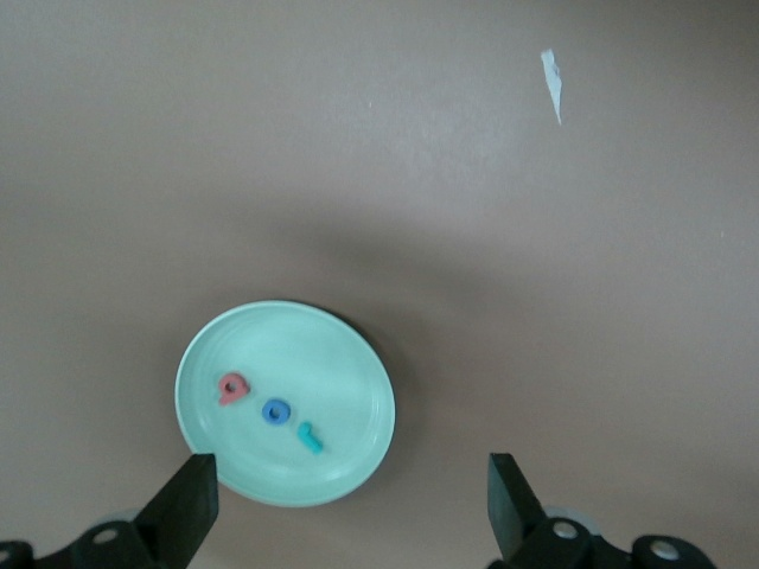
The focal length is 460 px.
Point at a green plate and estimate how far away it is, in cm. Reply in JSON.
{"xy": [297, 355], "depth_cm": 41.8}
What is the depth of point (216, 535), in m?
0.477
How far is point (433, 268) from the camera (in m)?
0.395
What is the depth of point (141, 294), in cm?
42.2
